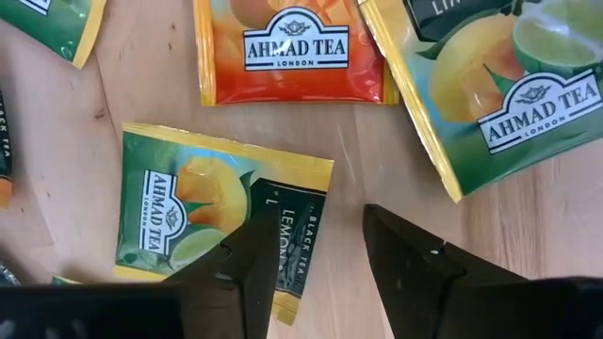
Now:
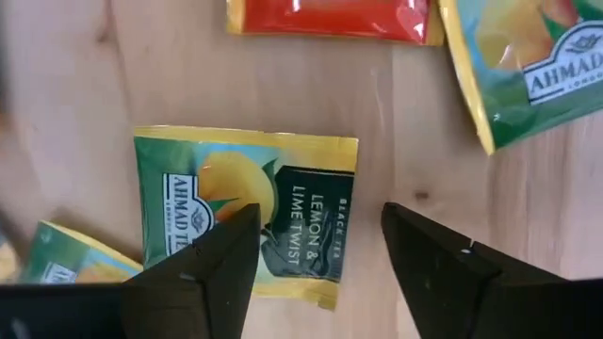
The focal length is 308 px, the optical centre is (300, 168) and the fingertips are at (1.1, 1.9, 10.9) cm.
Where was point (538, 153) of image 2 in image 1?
[508, 199]
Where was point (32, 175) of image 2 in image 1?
[47, 237]
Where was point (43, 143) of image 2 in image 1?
[55, 206]
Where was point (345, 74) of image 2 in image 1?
[312, 134]
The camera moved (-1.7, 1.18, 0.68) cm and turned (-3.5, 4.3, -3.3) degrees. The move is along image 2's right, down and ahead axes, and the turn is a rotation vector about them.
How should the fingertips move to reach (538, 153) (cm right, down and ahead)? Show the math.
Match in image 1: (508, 199)
Lens distortion: small
Without the rotation = (508, 199) rotated by (3.5, -4.3, 3.3) degrees = (473, 190)
Parallax in x = 473 - 538 = -65 px
Pixels from centre = 473 - 300 = 173 px
Depth = (focal length * move right - pixels from centre * move ahead) / parallax = (308 * (-1.7) - 173 * 0.68) / (-65) = (-523.6 - 117.64) / (-65) = -641.24 / (-65) = 9.9 cm
Right of the camera: about 7.8 cm
Down from the camera: about -0.5 cm
Offset = (right, down, depth) - fingertips = (7.8, -0.5, 9.9) - (1.1, 1.9, 10.9) = (6.7, -2.4, -1.0) cm
Would closing now pinch that exact spot? no
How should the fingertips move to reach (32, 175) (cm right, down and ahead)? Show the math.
Match in image 1: (47, 237)
Lens distortion: small
Without the rotation = (47, 237) rotated by (3.5, -4.3, 3.3) degrees = (5, 205)
Parallax in y = 205 - 175 = 30 px
Pixels from centre = 205 - 168 = 37 px
Depth = (focal length * move down - pixels from centre * move ahead) / parallax = (308 * 1.18 - 37 * 0.68) / 30 = (363.44 - 25.16) / 30 = 338.28 / 30 = 11.3 cm
Right of the camera: about -10.0 cm
Down from the camera: about 0.3 cm
Offset = (right, down, depth) - fingertips = (-10.0, 0.3, 11.3) - (1.1, 1.9, 10.9) = (-11.1, -1.6, 0.4) cm
Would closing now pinch that exact spot? no
